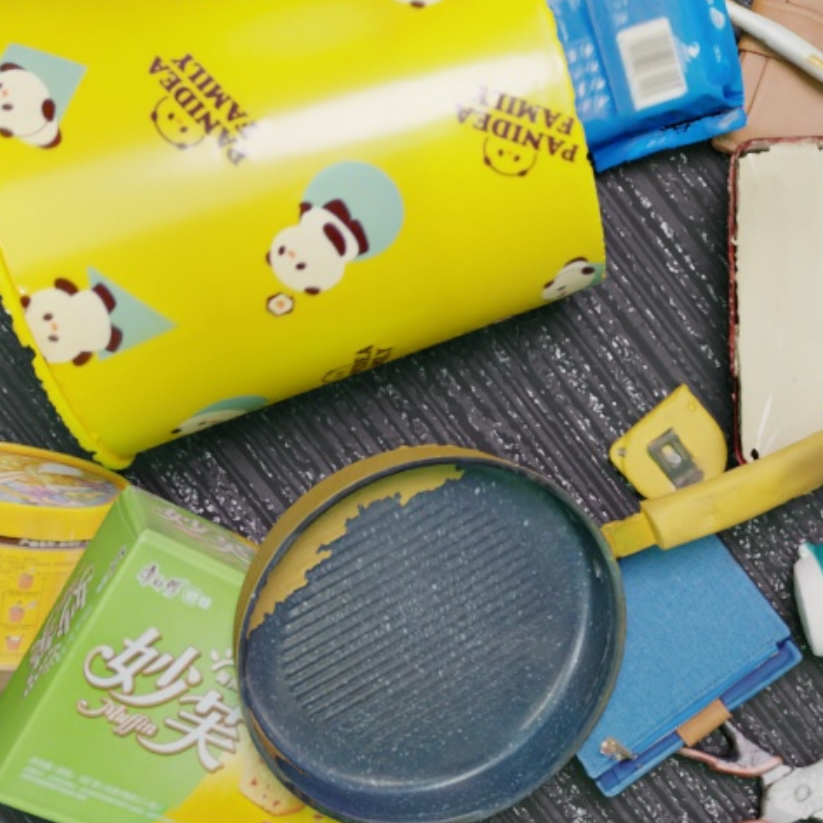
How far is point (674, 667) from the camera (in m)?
0.845
